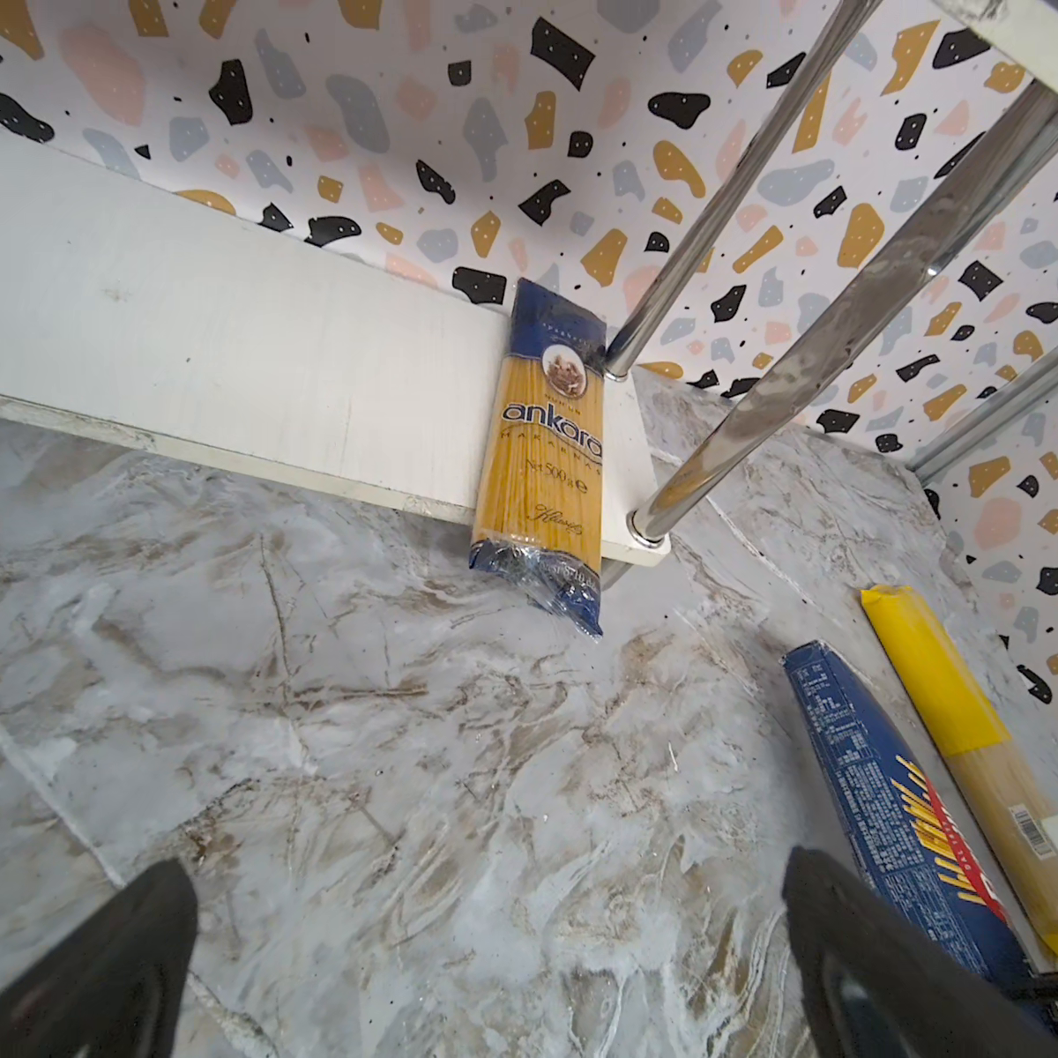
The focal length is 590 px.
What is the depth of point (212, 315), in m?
0.363
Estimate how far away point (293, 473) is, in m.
0.336
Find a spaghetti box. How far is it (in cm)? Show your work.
Pixel: (919, 865)
Edge pixels: (852, 848), (939, 798)
Apparent size = sqrt((939 - 852)^2 + (848 - 798)^2) = 100 px
Physical size: about 6.0 cm
Distance from the camera = focal length * physical size / apparent size = 590 * 6.0 / 100 = 35.4 cm
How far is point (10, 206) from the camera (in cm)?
34.4
